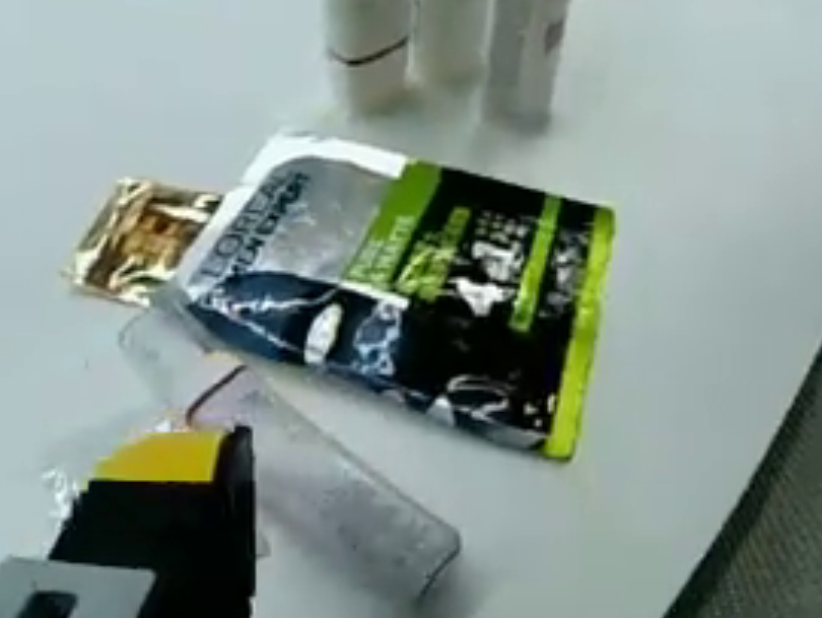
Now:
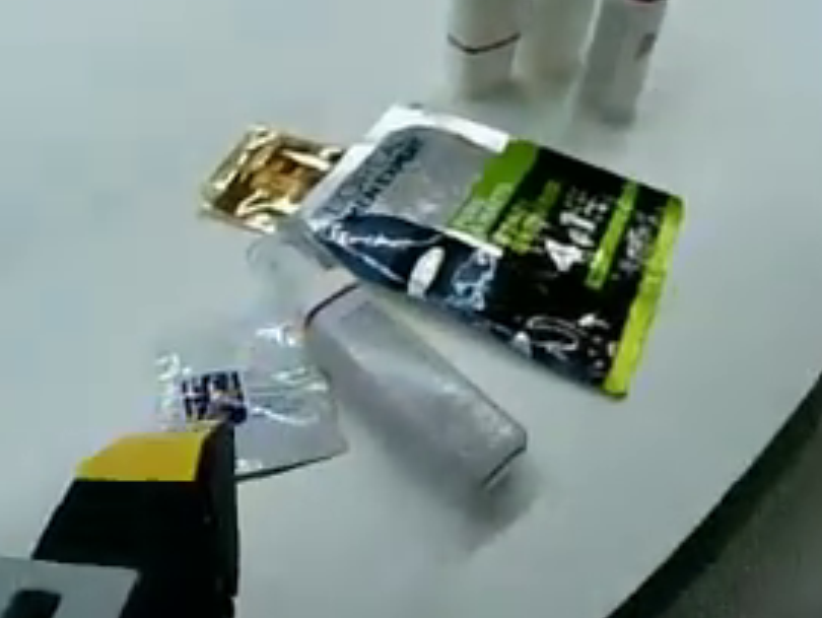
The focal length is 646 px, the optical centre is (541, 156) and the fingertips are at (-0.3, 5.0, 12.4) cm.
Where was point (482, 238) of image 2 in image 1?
[384, 288]
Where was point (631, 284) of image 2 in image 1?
[564, 321]
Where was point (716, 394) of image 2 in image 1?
[677, 440]
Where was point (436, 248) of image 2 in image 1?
[333, 305]
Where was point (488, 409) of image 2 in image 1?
[409, 510]
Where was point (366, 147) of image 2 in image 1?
[245, 191]
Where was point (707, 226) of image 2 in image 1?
[641, 242]
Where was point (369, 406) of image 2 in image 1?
[278, 511]
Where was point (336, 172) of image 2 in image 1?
[213, 224]
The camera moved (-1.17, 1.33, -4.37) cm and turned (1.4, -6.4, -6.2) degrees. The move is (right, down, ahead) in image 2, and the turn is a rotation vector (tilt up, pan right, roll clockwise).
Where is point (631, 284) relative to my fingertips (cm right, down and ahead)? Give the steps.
Same point in image 1: (564, 321)
Lens distortion: small
With the camera's turn undone = (564, 321) rotated by (-1.4, 6.4, 6.2) degrees = (618, 345)
Parallax in y = 345 - 284 = 61 px
Pixels from centre = 345 - 156 = 189 px
Depth = (focal length * move down - pixels from centre * move ahead) / parallax = (646 * 1.33 - 189 * (-4.37)) / 61 = (859.18 - (-825.93)) / 61 = 1685.11 / 61 = 27.6 cm
Right of the camera = (x - centre x) * depth / focal length = (631 - 541) * 27.6 / 646 = 3.8 cm
Down from the camera = (y - centre y) * depth / focal length = (284 - 156) * 27.6 / 646 = 5.5 cm
From the fingertips = (right, down, depth) - fingertips = (3.8, 5.5, 27.6) - (-0.3, 5.0, 12.4) = (4.1, 0.5, 15.2) cm
Is that point where the fingertips would close? no
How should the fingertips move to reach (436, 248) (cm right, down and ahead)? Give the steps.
Same point in image 1: (333, 305)
Lens distortion: too large to triangulate
Estimated depth ~ 26.8 cm
Right of the camera = (x - centre x) * depth / focal length = (436 - 541) * 26.8 / 646 = -4.4 cm
Down from the camera = (y - centre y) * depth / focal length = (248 - 156) * 26.8 / 646 = 3.8 cm
From the fingertips = (right, down, depth) - fingertips = (-4.4, 3.8, 26.8) - (-0.3, 5.0, 12.4) = (-4.1, -1.2, 14.4) cm
Is that point where the fingertips would close? no
